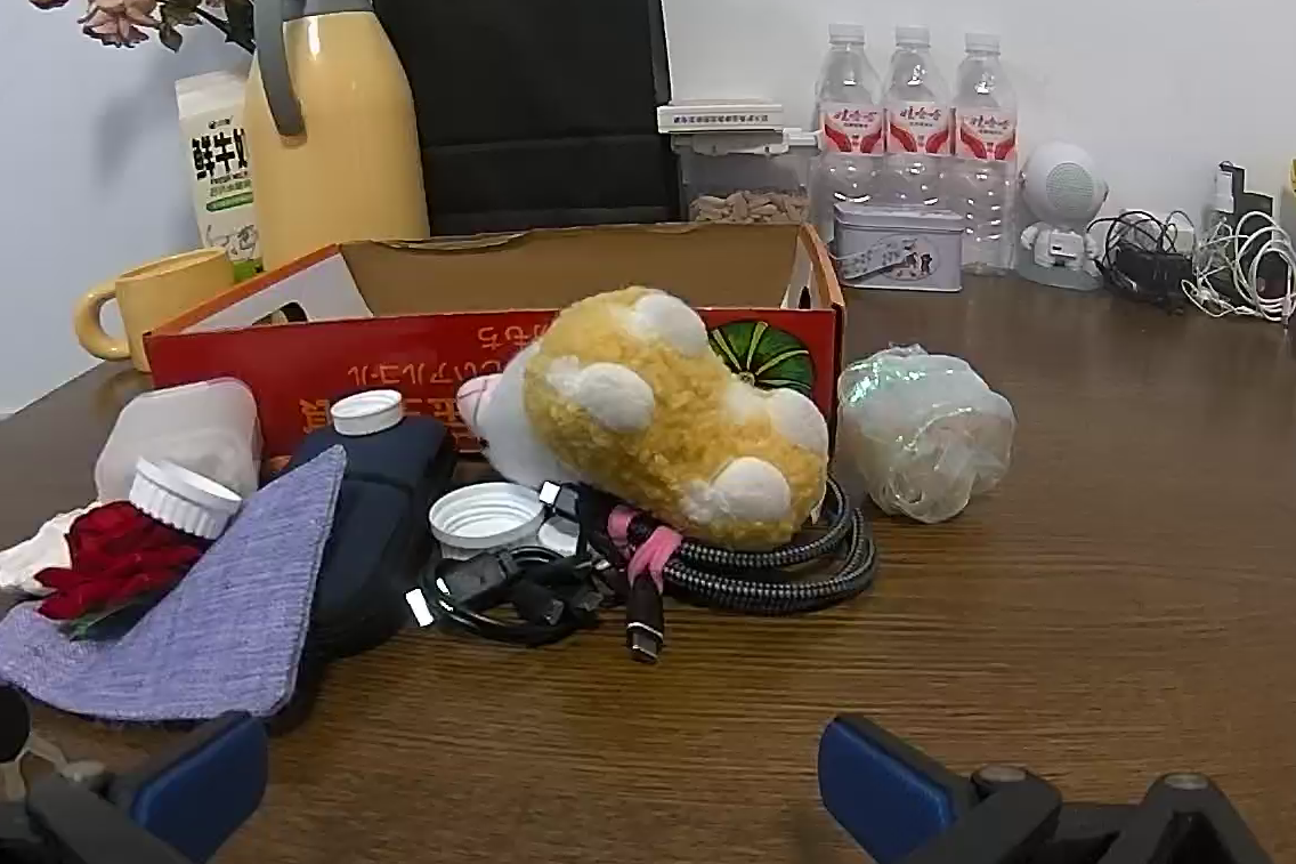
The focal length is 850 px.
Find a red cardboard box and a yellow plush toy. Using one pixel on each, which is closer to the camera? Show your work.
Red cardboard box: pixel (516, 280), depth ≈ 55.1 cm
Yellow plush toy: pixel (630, 393), depth ≈ 23.4 cm
Compare the depths: 23.4 < 55.1
Answer: yellow plush toy
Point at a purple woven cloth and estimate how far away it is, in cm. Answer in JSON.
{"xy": [224, 645], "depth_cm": 23.0}
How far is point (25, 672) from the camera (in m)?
0.240
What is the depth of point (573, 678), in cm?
23.9
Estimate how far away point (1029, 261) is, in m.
0.659
